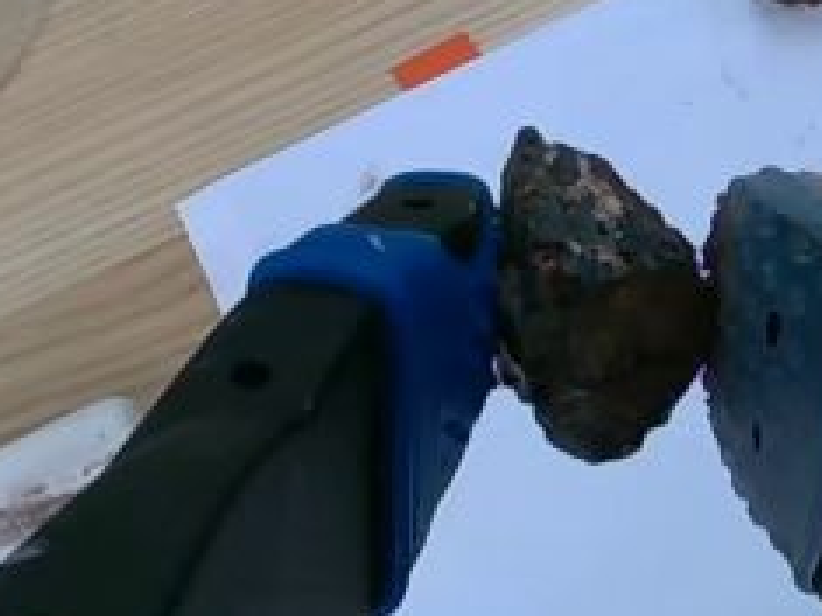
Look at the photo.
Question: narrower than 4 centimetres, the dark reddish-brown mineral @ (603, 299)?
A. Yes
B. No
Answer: A

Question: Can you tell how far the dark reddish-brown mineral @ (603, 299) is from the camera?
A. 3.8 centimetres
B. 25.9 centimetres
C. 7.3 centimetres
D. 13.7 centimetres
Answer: D

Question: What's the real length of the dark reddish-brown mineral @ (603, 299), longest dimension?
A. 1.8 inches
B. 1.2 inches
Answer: B

